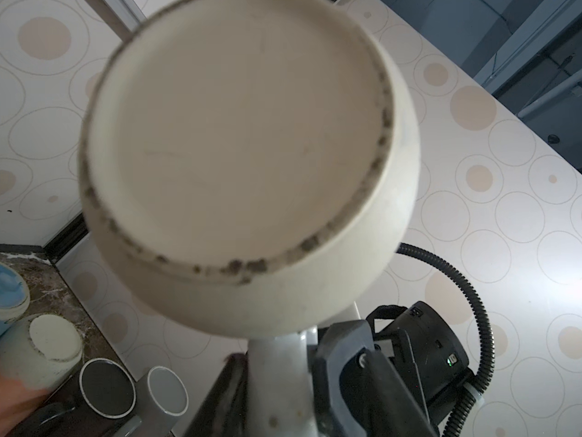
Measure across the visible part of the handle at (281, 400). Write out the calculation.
Actual span ~ 1.8 cm
Opposite edges: (248, 404), (312, 397)
Span in the image = sqrt((312 - 248)**2 + (404 - 397)**2) = 64 px
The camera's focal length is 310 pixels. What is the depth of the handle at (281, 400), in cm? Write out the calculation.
Distance = focal length * actual span / span in the image = 310 * 1.8 / 64 = 8.7 cm
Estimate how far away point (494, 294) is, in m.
0.642
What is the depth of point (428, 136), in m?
0.704
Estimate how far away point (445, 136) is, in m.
0.703
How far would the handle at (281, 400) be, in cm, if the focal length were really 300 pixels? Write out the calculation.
Distance = focal length * actual span / span in the image = 300 * 1.8 / 64 = 8.4 cm
